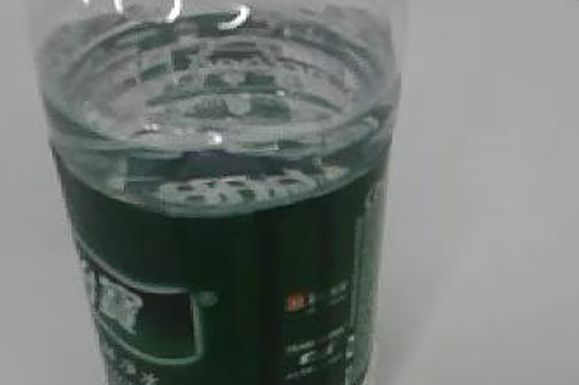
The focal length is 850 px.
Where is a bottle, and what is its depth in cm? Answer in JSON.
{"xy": [217, 46], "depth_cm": 13.1}
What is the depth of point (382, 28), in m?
0.361
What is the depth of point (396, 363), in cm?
21.6
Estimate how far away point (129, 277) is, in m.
0.141
